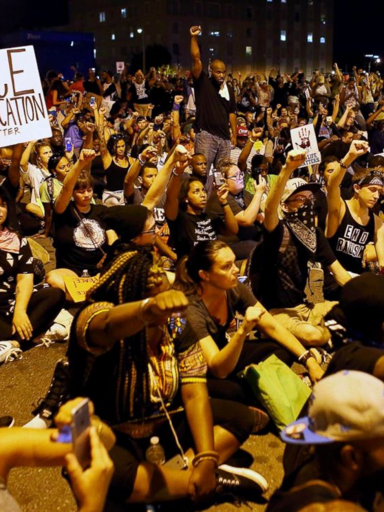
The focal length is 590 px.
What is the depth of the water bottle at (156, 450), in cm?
292.8
